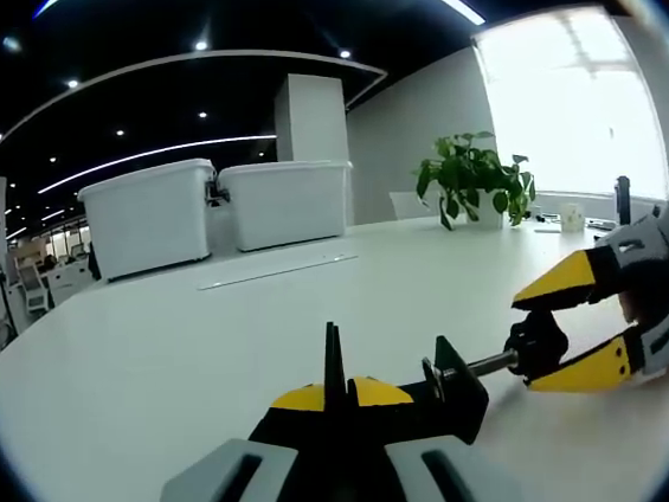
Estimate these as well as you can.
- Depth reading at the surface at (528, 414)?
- 7.5 centimetres.
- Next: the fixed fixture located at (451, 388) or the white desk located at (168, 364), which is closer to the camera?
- The fixed fixture.
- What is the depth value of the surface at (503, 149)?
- 195.4 centimetres.
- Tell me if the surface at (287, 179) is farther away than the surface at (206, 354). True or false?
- True.
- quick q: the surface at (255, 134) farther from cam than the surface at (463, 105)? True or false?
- True.
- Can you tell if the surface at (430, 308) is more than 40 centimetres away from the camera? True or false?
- False.
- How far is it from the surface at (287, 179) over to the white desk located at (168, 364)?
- 61.4 centimetres.
